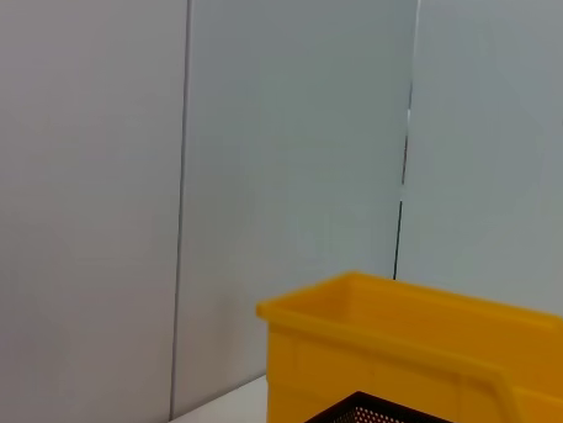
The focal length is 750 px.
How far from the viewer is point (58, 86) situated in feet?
1.565

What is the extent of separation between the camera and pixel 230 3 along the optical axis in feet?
1.969

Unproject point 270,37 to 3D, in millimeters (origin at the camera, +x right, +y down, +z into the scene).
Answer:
(-10, -152, 652)

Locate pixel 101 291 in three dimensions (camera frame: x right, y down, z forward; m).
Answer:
(-0.126, 0.056, 0.537)

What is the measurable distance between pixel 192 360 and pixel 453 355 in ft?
0.832

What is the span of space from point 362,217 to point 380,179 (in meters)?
0.055

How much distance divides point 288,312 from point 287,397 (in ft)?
0.205

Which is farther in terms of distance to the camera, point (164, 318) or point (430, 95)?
point (430, 95)

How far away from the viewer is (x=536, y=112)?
84.6 cm

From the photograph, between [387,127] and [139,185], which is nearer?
[139,185]

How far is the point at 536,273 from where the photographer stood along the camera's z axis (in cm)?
86.6

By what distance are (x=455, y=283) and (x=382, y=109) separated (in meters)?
0.236

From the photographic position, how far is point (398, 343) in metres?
0.477

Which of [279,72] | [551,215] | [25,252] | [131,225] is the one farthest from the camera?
[551,215]

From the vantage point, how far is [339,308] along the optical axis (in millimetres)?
625

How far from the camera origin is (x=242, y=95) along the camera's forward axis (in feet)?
2.072

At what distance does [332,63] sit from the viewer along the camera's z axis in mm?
745

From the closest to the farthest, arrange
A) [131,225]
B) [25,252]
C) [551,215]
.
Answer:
[25,252], [131,225], [551,215]

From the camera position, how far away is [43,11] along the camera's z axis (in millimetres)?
459

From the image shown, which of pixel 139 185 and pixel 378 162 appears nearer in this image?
pixel 139 185

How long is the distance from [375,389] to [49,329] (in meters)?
0.218

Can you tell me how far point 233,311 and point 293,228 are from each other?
11.0 cm

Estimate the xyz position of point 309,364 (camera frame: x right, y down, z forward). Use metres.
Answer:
(0.020, 0.106, 0.521)
